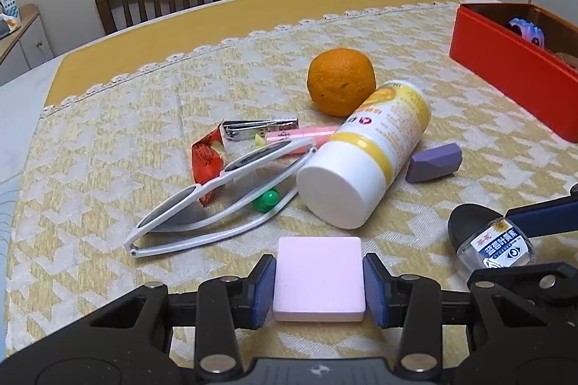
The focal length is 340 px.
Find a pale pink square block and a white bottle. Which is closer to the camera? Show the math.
Pale pink square block: pixel (318, 286), depth ≈ 14.6 cm
White bottle: pixel (343, 182), depth ≈ 16.8 cm
Depths: 14.6 < 16.8
Closer: pale pink square block
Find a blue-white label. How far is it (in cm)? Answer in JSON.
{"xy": [499, 244], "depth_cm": 15.1}
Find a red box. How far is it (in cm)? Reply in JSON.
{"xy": [572, 104], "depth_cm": 23.5}
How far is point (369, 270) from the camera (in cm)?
13.1
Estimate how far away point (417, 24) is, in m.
0.424
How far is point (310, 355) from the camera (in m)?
0.146
